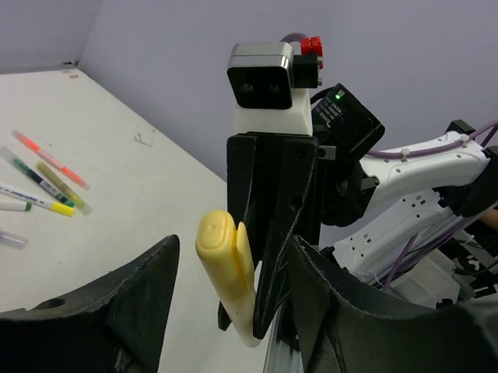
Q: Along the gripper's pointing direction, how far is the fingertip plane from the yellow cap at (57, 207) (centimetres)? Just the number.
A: 20
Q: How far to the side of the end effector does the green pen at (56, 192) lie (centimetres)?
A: left by 30
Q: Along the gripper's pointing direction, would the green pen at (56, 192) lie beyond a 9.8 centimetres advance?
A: Yep.
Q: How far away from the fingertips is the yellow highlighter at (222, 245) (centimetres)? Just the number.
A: 3
